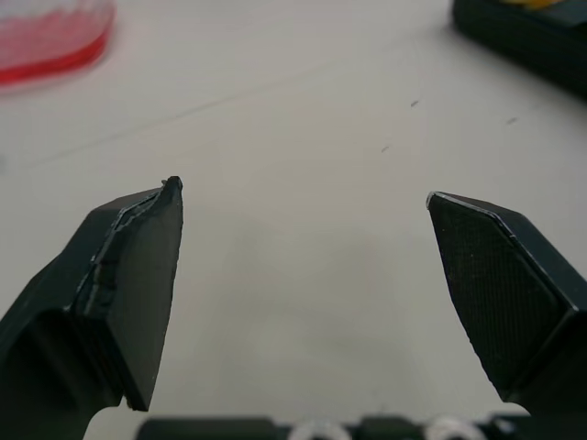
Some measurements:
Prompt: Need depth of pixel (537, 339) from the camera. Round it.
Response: I'd say 6 centimeters.

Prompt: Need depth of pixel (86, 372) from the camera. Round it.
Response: I'd say 6 centimeters.

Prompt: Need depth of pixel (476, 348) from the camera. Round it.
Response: I'd say 8 centimeters.

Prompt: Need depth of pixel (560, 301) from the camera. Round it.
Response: I'd say 6 centimeters.

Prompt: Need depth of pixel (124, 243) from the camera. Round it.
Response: I'd say 6 centimeters.

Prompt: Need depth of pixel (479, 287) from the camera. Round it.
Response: I'd say 8 centimeters.

